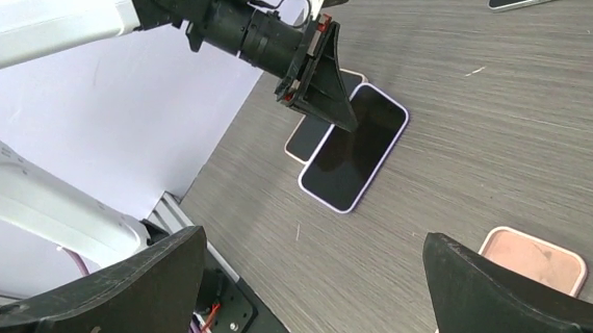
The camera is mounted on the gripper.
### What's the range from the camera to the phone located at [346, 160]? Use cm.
Approximately 52.2 centimeters.

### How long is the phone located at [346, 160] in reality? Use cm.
Approximately 16.0 centimeters.

